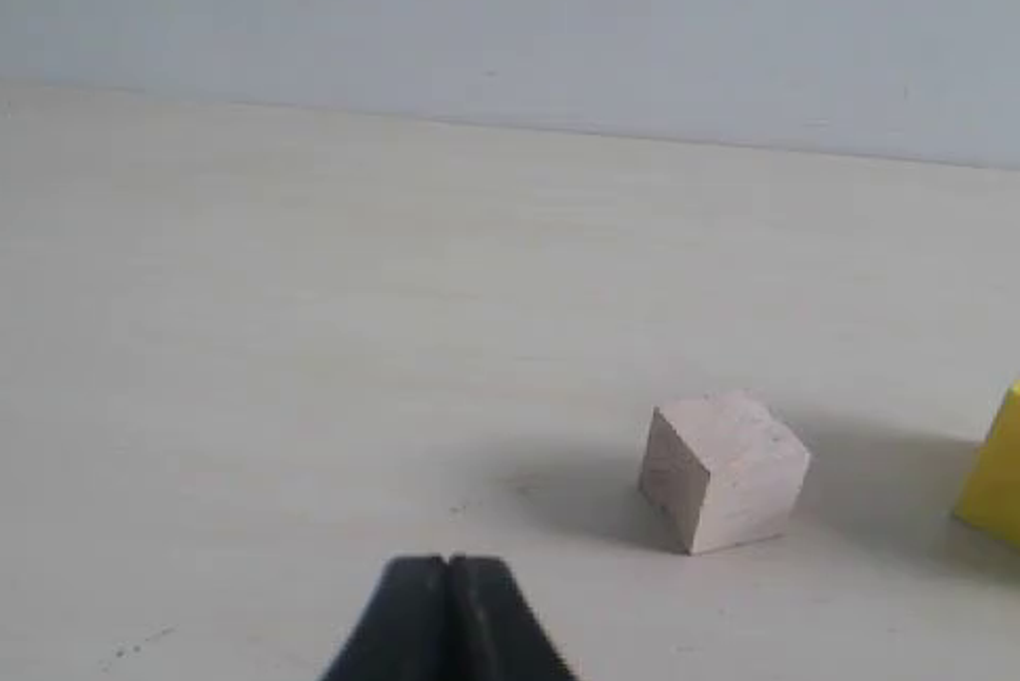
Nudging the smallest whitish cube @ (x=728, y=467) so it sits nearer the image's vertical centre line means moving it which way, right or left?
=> Left
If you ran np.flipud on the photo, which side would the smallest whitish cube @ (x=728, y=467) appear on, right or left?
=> Right
